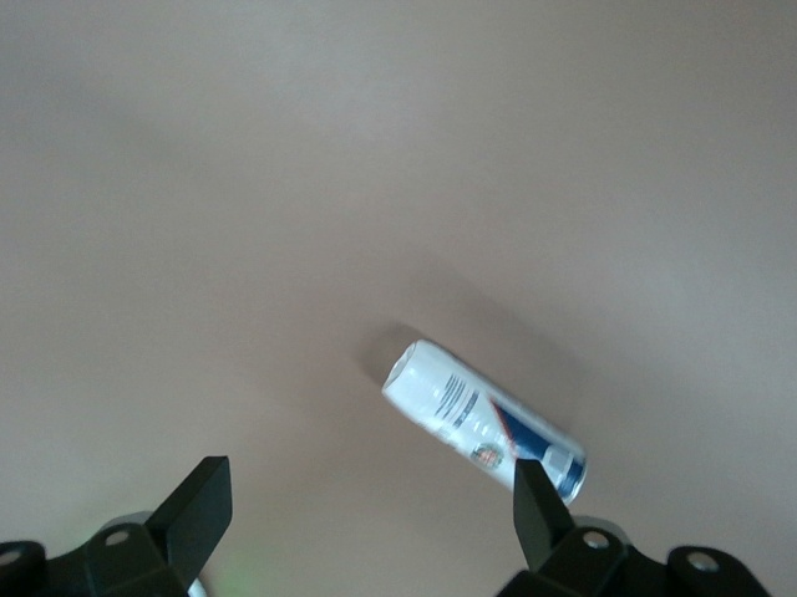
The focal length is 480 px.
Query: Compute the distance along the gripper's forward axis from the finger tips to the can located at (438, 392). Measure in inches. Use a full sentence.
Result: In the gripper's forward direction, the gap from the tips to the can located at (438, 392) measures 11.2in.
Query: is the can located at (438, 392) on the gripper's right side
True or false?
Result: True.
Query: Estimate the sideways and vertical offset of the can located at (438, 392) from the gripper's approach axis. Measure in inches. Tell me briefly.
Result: Move 1.7in right and 1.8in down.
